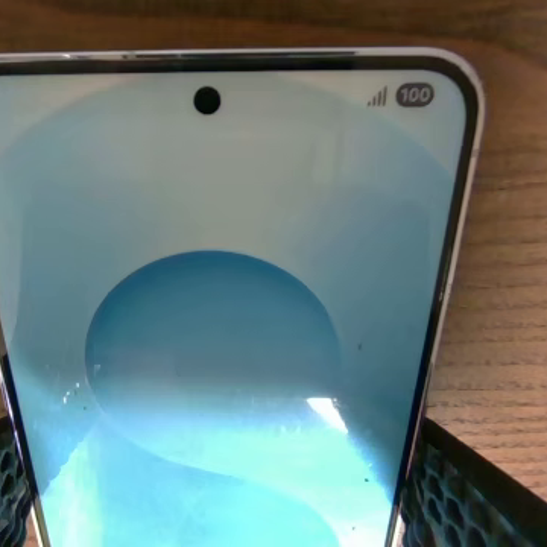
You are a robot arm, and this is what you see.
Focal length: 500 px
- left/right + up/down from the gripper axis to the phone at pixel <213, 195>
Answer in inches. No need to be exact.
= right: 0, up: 2
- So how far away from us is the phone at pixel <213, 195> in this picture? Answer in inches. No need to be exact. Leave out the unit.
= 3
